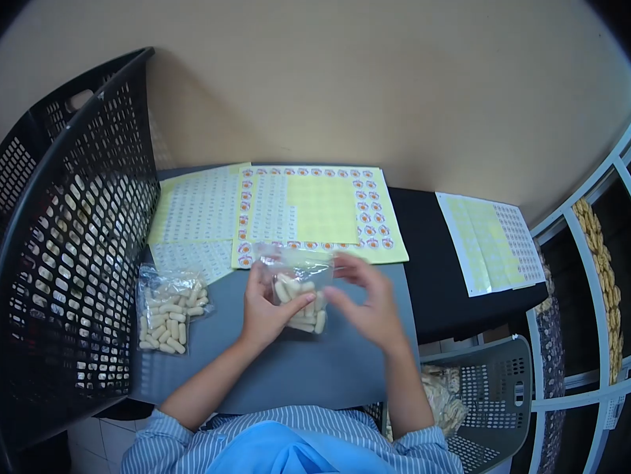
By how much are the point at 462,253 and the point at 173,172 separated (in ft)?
2.507

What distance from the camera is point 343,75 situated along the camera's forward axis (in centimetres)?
48.1

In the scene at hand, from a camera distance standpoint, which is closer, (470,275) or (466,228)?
(470,275)

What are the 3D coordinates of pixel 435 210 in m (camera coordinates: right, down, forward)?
(0.348, -0.081, 0.644)

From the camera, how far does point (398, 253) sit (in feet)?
1.469

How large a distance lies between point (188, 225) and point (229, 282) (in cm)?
14.8

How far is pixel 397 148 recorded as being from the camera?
0.583 m

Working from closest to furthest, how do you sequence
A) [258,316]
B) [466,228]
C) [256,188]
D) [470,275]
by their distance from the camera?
1. [258,316]
2. [256,188]
3. [470,275]
4. [466,228]

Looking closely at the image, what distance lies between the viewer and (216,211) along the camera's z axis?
453mm

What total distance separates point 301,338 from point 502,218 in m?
0.808

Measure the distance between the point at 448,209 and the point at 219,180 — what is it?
625mm

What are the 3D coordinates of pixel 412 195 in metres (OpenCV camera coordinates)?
(0.285, -0.123, 0.671)

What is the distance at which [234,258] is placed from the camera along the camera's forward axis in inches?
15.77

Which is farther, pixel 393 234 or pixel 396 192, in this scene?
pixel 396 192

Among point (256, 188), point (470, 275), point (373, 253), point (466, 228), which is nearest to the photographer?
point (373, 253)

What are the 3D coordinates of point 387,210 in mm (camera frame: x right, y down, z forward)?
(153, -56, 503)

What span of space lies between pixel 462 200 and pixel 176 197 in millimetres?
802

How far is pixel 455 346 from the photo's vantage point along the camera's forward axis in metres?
1.396

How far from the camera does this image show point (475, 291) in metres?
0.524

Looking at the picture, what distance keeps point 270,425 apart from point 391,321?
0.561 feet

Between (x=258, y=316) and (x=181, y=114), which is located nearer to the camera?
(x=258, y=316)

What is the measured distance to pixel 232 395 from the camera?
277mm

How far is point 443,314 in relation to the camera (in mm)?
595
